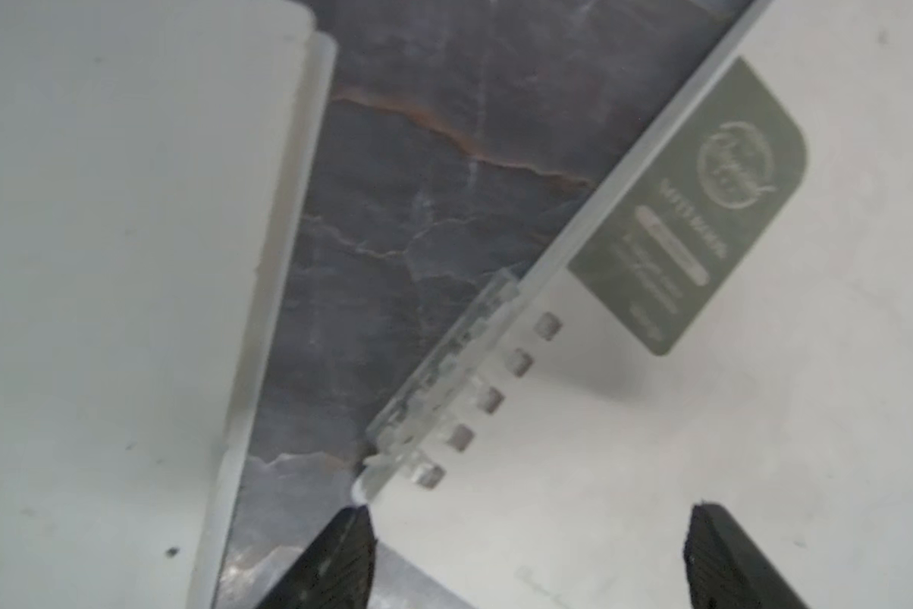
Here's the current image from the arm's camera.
Viewed through the wrist-mounted camera, the labelled notebook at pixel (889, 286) is displaced vertically from the gripper's boresight by 1.8 cm up.
The lateral shift required before the jaws line up with the labelled notebook is 10.0 cm right.
The forward offset of the labelled notebook from the gripper's fingertips along the tool axis is 5.7 cm.
